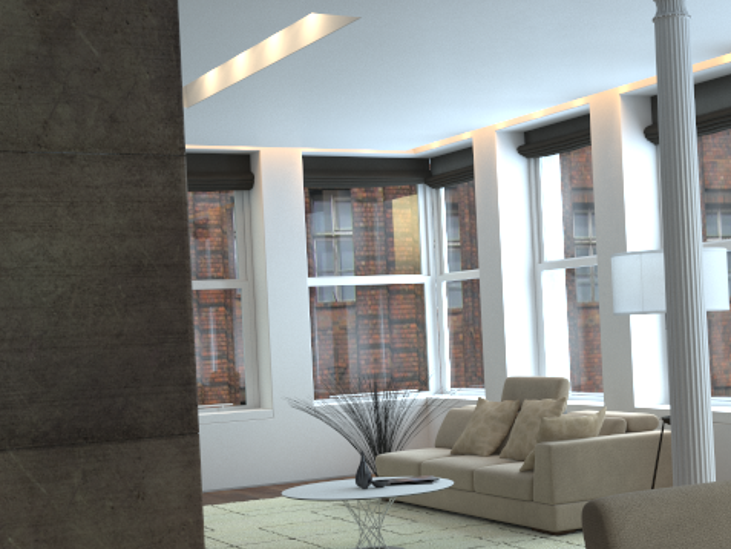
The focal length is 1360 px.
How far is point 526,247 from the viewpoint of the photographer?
38.5ft

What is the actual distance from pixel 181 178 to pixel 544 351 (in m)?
7.03

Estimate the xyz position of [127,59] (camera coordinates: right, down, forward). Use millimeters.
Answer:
(-831, -759, 4968)

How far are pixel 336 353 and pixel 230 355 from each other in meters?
1.03

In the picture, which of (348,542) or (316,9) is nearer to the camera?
(316,9)

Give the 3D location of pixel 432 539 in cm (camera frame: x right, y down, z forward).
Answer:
(42, 165, 844)

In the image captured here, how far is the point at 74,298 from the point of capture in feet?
15.9

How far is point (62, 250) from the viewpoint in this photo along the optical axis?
4831 mm

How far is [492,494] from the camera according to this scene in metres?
8.91

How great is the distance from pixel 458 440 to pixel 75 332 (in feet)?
18.2

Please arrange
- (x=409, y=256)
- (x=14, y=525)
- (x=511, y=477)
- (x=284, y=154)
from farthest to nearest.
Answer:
(x=409, y=256) > (x=284, y=154) > (x=511, y=477) > (x=14, y=525)

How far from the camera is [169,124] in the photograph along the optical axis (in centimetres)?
501

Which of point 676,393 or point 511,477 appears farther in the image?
point 511,477

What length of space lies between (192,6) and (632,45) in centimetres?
275

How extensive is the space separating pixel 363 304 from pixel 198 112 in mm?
3447

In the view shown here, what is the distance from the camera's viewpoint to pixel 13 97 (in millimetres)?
4797

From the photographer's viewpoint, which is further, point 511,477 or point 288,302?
point 288,302

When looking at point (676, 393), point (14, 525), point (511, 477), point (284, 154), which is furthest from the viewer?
point (284, 154)

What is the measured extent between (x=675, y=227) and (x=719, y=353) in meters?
4.15

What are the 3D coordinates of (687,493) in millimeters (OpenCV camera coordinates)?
(740, 504, 3063)

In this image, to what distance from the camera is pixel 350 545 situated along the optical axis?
8.42 metres

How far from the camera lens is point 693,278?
5592 millimetres

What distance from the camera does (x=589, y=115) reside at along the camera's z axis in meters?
10.9
